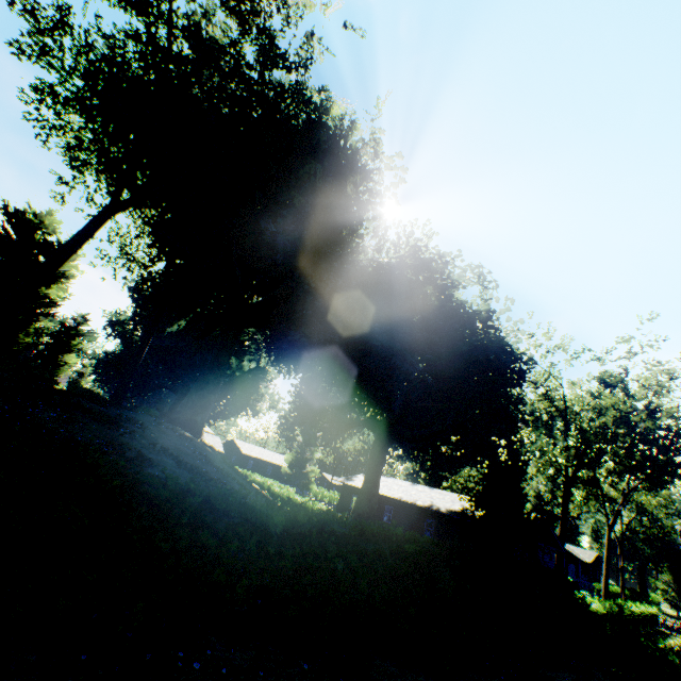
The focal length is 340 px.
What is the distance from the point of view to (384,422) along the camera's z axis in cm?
3203

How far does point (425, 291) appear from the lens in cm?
2484

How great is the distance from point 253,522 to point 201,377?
22.4 meters

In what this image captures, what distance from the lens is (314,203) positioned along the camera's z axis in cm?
2130

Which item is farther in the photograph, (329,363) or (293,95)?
(329,363)

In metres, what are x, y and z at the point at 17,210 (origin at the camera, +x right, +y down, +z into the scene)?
(-37.05, -14.95, 39.06)

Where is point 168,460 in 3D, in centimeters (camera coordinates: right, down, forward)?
(-624, 435, 1236)

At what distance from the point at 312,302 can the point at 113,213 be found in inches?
646

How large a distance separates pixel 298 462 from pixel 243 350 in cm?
4759

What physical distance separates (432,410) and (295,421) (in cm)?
1485

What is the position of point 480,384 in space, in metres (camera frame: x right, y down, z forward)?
(11.63, 3.67, 28.31)

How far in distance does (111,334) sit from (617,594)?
3754 inches

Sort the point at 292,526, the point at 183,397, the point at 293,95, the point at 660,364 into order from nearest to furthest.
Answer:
the point at 292,526 < the point at 293,95 < the point at 660,364 < the point at 183,397

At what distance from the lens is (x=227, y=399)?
5688cm

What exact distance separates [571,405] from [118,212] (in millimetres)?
44422

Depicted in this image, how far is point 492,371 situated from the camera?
2750 centimetres

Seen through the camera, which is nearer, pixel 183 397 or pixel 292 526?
pixel 292 526

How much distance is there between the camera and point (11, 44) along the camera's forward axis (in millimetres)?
11602

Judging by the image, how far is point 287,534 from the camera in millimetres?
6500

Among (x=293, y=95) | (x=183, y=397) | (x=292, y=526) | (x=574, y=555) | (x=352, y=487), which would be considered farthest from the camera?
(x=574, y=555)

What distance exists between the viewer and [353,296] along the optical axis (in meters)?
24.2

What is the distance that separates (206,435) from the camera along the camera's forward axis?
62969 millimetres

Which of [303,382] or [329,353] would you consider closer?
[329,353]
